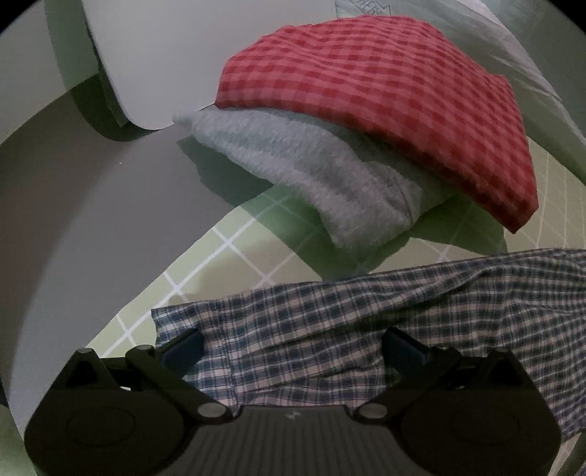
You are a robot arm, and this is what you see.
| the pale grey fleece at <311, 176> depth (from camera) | 5.4 inches. |
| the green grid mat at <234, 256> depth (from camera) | 6.4 inches. |
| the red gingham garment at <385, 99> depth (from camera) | 4.8 inches. |
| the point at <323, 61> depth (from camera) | 5.6 inches. |
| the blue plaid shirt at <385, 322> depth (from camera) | 5.1 inches. |
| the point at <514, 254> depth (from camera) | 5.7 inches. |
